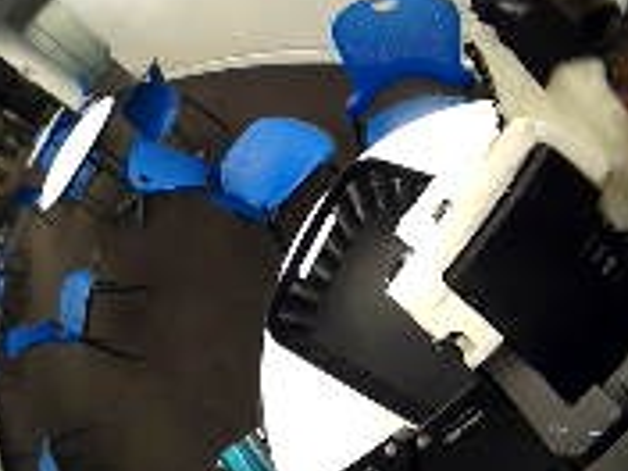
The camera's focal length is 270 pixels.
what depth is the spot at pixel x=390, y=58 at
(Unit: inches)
31.5 in.
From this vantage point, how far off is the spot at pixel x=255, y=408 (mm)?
1238 mm.
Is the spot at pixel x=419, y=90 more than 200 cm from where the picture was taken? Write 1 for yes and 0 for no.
0
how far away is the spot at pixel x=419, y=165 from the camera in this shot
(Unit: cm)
50.9 cm.
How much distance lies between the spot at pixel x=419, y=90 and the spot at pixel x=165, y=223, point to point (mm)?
2043 mm.
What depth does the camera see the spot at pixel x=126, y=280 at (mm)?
1942 mm.
